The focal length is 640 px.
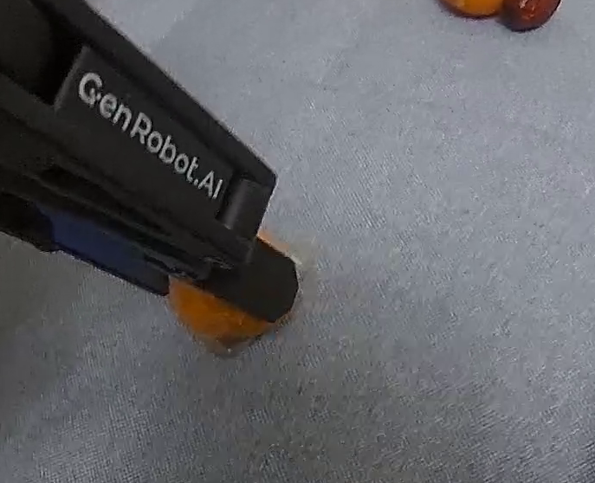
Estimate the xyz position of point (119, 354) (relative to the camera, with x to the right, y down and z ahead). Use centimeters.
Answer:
(-6.2, 3.7, 21.8)

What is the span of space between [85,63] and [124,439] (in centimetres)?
14.8

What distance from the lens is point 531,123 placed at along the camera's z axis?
24.1 cm

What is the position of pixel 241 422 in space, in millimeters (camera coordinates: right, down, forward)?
(-18, 55, 192)

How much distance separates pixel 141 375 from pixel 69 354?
0.03 metres

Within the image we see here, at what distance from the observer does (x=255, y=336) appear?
8.03 inches

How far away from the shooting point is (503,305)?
195mm

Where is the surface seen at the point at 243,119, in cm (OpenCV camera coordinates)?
(-2.4, -5.3, 27.6)

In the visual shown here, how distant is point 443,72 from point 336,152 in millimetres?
63

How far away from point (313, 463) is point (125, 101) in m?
0.13

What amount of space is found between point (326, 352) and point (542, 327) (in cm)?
6.8

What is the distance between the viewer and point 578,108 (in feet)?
0.79

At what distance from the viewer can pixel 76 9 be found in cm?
7.6

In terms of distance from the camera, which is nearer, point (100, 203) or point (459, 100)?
point (100, 203)

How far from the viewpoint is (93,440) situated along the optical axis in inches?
7.88

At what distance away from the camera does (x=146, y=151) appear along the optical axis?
96 mm

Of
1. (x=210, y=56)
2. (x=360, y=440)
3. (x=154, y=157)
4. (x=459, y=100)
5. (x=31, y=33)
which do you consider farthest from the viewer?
(x=210, y=56)

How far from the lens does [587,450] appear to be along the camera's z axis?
0.525 feet

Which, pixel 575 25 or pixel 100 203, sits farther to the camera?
pixel 575 25

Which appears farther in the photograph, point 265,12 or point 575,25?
point 265,12

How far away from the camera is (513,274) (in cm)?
20.1

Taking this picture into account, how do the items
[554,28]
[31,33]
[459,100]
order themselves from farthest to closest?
1. [554,28]
2. [459,100]
3. [31,33]

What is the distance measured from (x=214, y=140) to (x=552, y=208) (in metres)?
0.15
